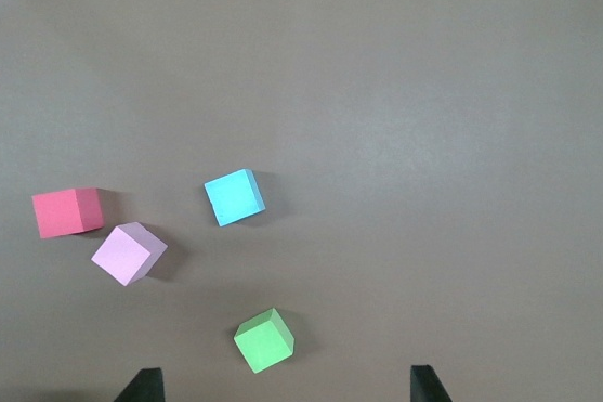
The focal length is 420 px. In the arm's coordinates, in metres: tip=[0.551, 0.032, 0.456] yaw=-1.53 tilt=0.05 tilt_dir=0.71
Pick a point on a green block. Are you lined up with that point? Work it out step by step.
Green block: at (264, 339)
Going straight down, the gripper lands at: (315, 235)
Gap right in the picture ≈ -0.071 m
Gap up in the picture ≈ -0.136 m
Picture right, in the arm's axes = (cos(yaw), sin(yaw)) = (cos(-1.53), sin(-1.53)) = (0.041, -0.999)
Picture up, in the arm's axes = (-sin(yaw), cos(yaw)) = (0.999, 0.041)
Move = gap right × picture right + gap up × picture up = -0.071 × (0.041, -0.999) + (-0.136) × (0.999, 0.041) = (-0.139, 0.065) m
Goal = tip + move = (0.551, 0.032) + (-0.139, 0.065) = (0.412, 0.097) m
Distance to move = √((-0.139)² + 0.065²) = 0.153 m
Lined up (within 0.02 m)? 0.153 ≥ 0.02, so no
